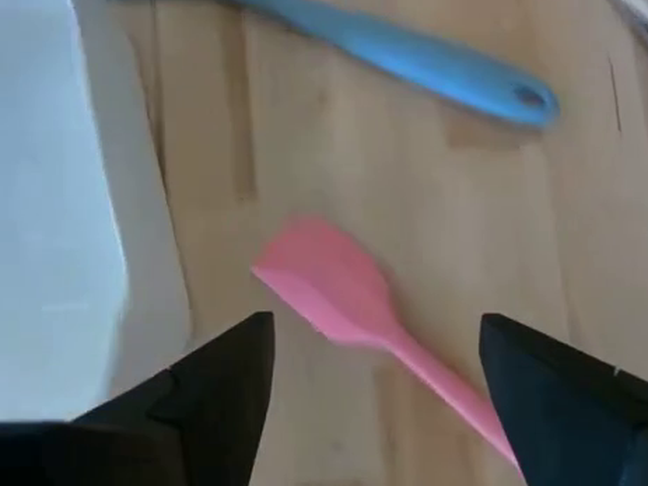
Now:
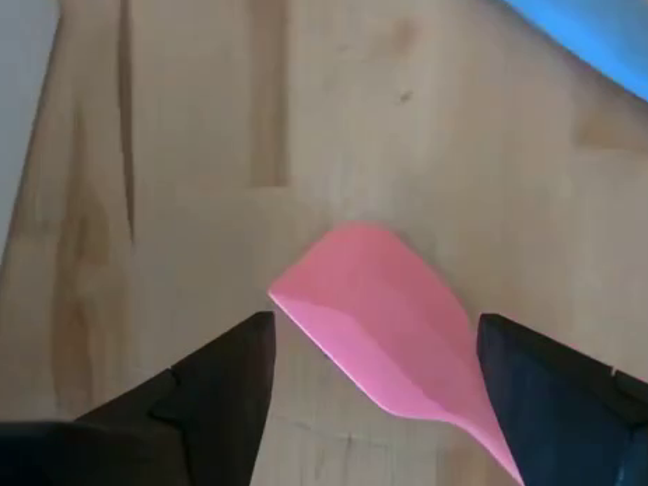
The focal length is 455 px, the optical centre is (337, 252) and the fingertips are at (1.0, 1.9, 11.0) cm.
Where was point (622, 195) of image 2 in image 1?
[486, 178]
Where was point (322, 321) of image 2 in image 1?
[285, 282]
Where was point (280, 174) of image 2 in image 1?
[252, 190]
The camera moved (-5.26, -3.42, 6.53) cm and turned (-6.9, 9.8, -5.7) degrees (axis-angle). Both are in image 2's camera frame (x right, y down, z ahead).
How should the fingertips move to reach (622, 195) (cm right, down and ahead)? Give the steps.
Match in image 1: (486, 178)
Lens distortion: small
With the camera's turn undone = (486, 178) rotated by (6.9, -9.8, 5.7) degrees = (415, 136)
Shift in x = 415 - 622 = -207 px
Pixels from centre = 415 - 337 = 78 px
Depth = (focal length × move right - pixels from centre × move ahead) / shift = (455 × (-5.26) - 78 × 6.53) / (-207) = (-2393.3 - 509.34) / (-207) = -2902.64 / (-207) = 14.0 cm
Right of the camera = (x - centre x) × depth / focal length = (622 - 337) × 14.0 / 455 = 8.8 cm
Down from the camera = (y - centre y) × depth / focal length = (195 - 252) × 14.0 / 455 = -1.8 cm
From the fingertips = (right, down, depth) - fingertips = (8.8, -1.8, 14.0) - (1.0, 1.9, 11.0) = (7.8, -3.7, 3.0) cm
Between the fingers? no
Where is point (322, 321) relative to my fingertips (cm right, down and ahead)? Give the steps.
Match in image 1: (285, 282)
Lens distortion: small
With the camera's turn undone = (285, 282) rotated by (6.9, -9.8, 5.7) degrees = (204, 218)
Shift in x = 204 - 322 = -118 px
Pixels from centre = 204 - 337 = -133 px
Depth = (focal length × move right - pixels from centre × move ahead) / shift = (455 × (-5.26) - (-133) × 6.53) / (-118) = (-2393.3 - (-868.49)) / (-118) = -1524.81 / (-118) = 12.9 cm
Right of the camera = (x - centre x) × depth / focal length = (322 - 337) × 12.9 / 455 = -0.4 cm
Down from the camera = (y - centre y) × depth / focal length = (321 - 252) × 12.9 / 455 = 2.0 cm
From the fingertips = (right, down, depth) - fingertips = (-0.4, 2.0, 12.9) - (1.0, 1.9, 11.0) = (-1.4, 0.1, 1.9) cm
Between the fingers? no
